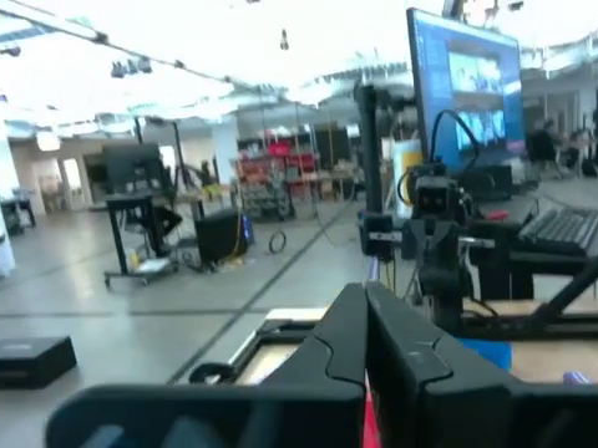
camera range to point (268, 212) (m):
5.64
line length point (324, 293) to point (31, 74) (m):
4.42
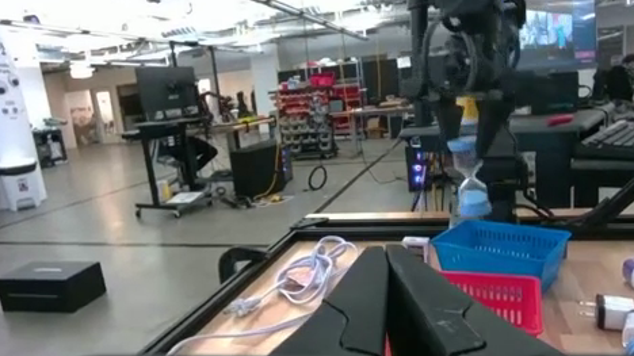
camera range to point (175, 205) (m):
4.30
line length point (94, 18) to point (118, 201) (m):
2.09
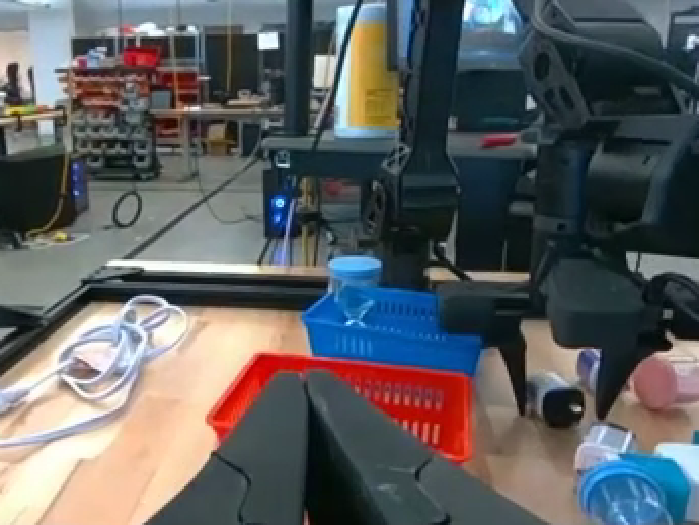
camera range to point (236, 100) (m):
5.16
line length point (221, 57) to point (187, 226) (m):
1.51
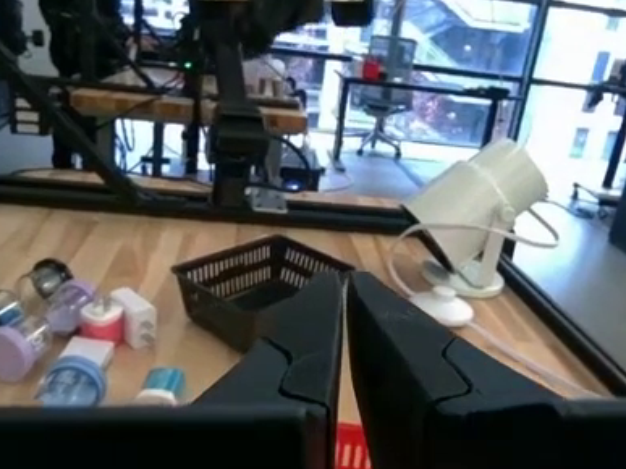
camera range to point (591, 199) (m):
3.77
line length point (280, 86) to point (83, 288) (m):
1.61
